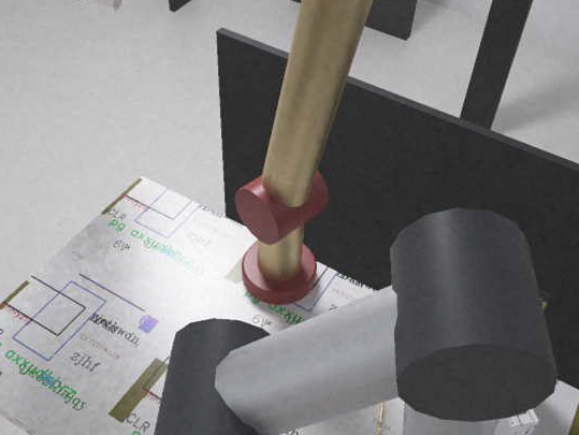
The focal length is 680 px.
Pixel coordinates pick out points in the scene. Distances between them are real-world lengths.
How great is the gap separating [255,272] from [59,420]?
389mm

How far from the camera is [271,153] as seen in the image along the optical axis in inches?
37.88

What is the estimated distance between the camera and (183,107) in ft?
9.39

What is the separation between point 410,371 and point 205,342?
0.22 meters

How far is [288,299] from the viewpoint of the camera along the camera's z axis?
46.15 inches

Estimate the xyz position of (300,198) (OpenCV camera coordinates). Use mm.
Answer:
(16, -29, 1021)

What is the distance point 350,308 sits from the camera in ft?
1.73

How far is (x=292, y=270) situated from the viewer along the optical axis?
1.17 m

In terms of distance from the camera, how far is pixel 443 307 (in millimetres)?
448

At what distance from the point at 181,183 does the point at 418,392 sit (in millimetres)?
2165

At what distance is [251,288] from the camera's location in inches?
46.38

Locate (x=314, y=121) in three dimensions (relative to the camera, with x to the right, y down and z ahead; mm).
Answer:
(32, -123, 873)

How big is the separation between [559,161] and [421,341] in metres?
0.86

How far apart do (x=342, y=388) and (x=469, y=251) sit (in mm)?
142

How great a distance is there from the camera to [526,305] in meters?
0.45

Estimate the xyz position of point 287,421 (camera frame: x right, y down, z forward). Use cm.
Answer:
(-0.2, 16.5, 55.1)

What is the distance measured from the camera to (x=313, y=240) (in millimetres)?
1714

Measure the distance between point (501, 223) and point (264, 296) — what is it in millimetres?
717
